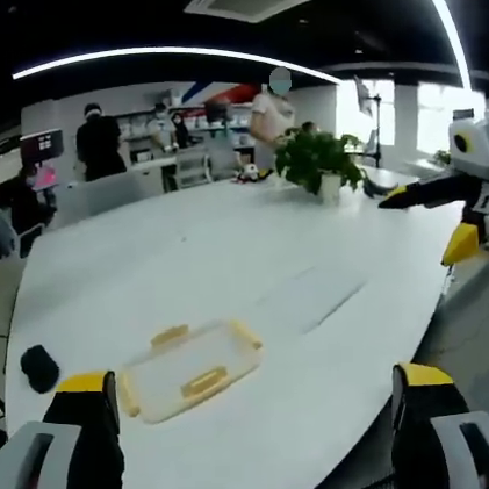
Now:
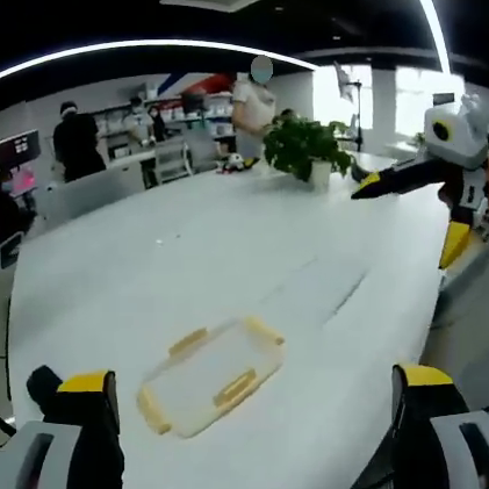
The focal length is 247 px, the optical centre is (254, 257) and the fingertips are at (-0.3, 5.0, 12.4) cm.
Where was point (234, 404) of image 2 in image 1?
[204, 397]
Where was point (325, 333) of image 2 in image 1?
[306, 342]
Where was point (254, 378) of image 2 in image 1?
[225, 375]
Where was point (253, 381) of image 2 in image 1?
[224, 378]
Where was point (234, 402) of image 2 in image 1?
[203, 395]
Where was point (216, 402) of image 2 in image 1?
[184, 393]
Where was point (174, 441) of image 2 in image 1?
[141, 425]
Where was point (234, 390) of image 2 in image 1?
[202, 384]
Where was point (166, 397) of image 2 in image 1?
[143, 384]
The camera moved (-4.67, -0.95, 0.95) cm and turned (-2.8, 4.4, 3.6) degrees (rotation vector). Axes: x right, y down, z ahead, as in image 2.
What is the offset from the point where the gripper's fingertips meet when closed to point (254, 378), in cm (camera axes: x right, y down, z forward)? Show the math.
Match in image 1: (225, 375)
Lens distortion: significant, but it mostly cancels in the depth
Corrected for the turn = (225, 375) rotated by (2.8, -4.4, -3.6) degrees = (213, 364)
Disparity in x = 213 − 254 = -41 px
Pixels from centre = 213 − 254 = -41 px
Depth = (focal length × move right − pixels from centre × move ahead) / disparity = (247 × (-4.67) − (-41) × 0.95) / (-41) = (-1153.49 − (-38.95)) / (-41) = -1114.54 / (-41) = 27.2 cm
Right of the camera ≈ 0.1 cm
Down from the camera ≈ 14.5 cm
From the fingertips = (right, down, depth) − fingertips = (0.1, 14.5, 27.2) − (-0.3, 5.0, 12.4) = (0.4, 9.5, 14.8) cm
Between the fingers? no
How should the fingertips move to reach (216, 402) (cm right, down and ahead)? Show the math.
Match in image 1: (184, 393)
Lens distortion: too large to triangulate
Depth by eye ≈ 23.3 cm
Right of the camera ≈ -4.1 cm
Down from the camera ≈ 15.7 cm
From the fingertips = (right, down, depth) − fingertips = (-4.1, 15.7, 23.3) − (-0.3, 5.0, 12.4) = (-3.8, 10.7, 10.9) cm
Between the fingers? no
